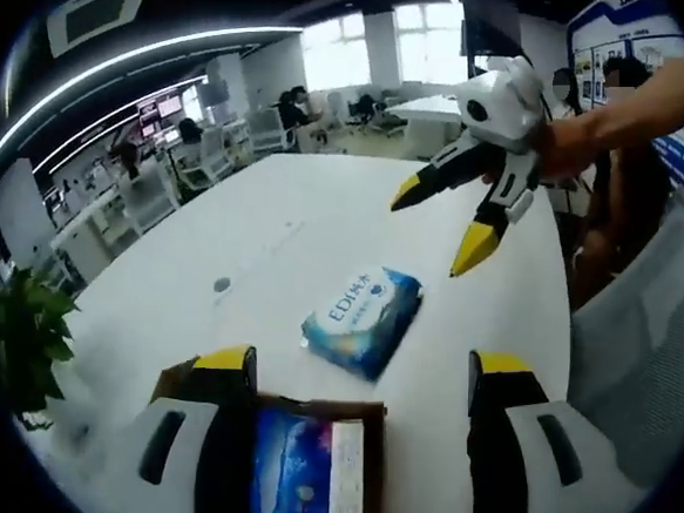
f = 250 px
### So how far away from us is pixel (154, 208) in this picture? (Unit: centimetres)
174.9 cm

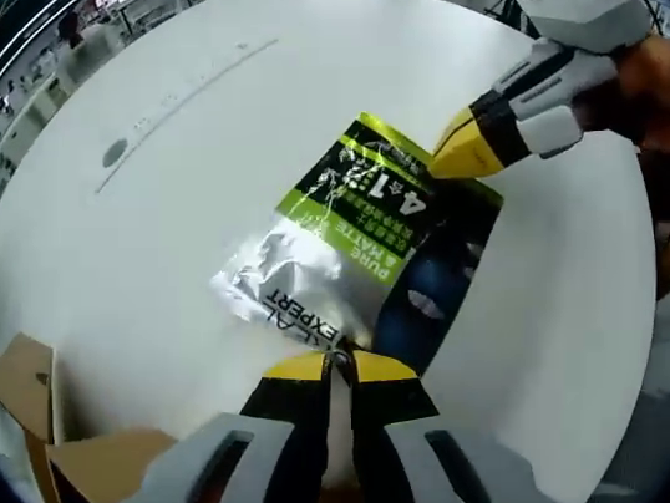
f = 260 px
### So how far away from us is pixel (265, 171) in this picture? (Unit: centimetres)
17.2 cm

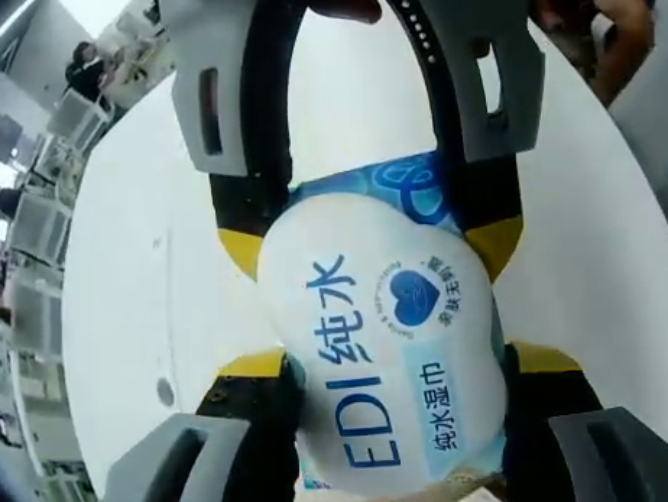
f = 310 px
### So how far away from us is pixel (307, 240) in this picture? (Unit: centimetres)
10.1 cm

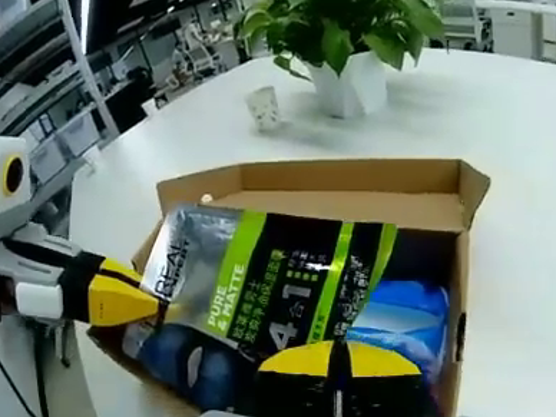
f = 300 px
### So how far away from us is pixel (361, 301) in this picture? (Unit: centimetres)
12.7 cm

